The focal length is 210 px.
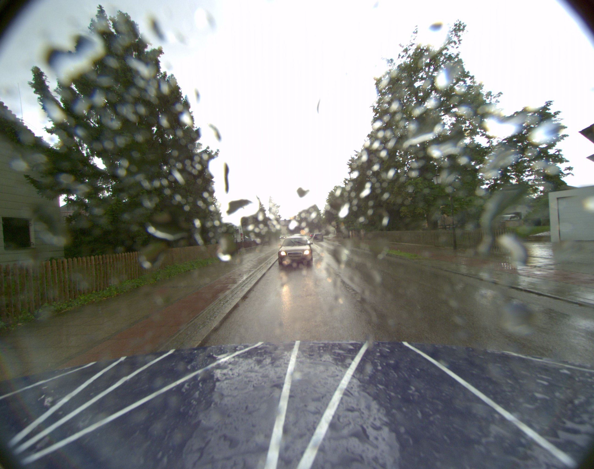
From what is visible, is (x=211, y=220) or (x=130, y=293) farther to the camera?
(x=211, y=220)

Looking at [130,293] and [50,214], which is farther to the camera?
[50,214]

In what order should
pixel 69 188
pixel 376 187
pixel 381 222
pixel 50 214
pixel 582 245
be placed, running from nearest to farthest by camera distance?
pixel 69 188, pixel 50 214, pixel 582 245, pixel 381 222, pixel 376 187

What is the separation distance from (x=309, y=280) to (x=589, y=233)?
13751mm

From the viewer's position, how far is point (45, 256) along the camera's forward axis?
838 centimetres

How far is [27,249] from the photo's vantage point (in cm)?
790

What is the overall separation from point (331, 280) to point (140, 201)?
695 cm

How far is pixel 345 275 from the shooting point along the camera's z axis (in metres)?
7.99

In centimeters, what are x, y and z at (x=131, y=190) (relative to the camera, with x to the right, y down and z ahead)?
(-542, -152, 678)

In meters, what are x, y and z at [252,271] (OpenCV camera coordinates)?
(-2.06, 1.53, 9.30)

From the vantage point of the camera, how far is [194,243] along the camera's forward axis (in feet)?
38.8

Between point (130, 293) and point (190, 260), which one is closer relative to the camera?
point (130, 293)

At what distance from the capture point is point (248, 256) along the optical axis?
52.7 ft

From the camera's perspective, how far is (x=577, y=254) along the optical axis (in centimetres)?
1022

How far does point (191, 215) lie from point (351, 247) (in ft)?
49.9

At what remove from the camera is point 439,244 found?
42.3ft

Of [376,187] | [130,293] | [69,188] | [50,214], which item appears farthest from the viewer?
[376,187]

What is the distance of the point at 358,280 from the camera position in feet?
23.4

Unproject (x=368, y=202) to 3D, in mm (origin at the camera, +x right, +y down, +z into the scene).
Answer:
(7048, -3423, 20953)

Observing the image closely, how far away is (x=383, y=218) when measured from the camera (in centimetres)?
2055

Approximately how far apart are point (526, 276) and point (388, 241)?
14.1 metres

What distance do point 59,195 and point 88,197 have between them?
0.81 m

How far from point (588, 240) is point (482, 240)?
5094mm
